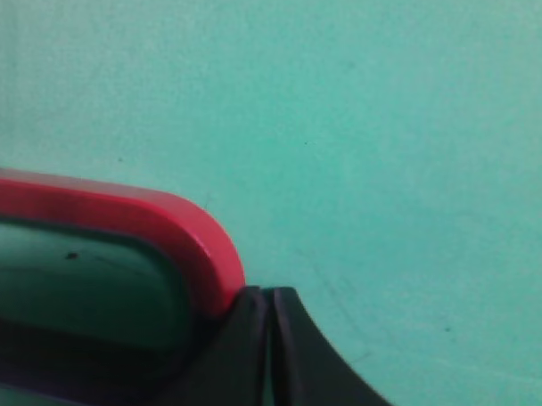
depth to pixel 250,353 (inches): 3
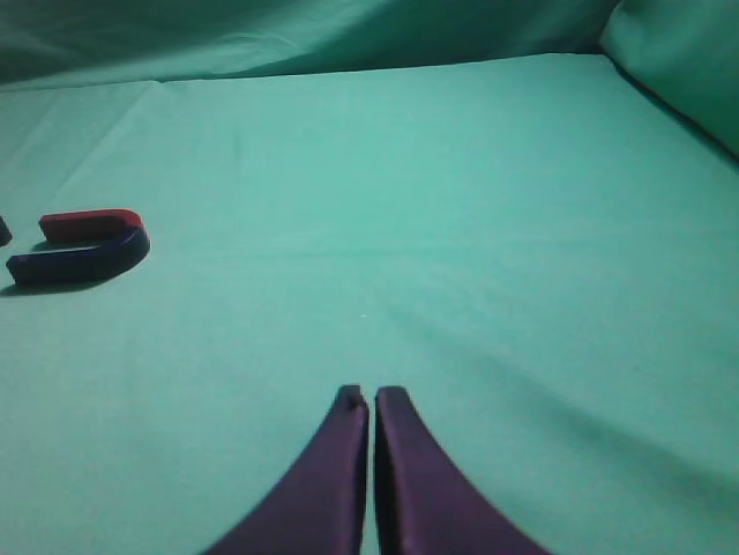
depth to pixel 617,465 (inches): 10
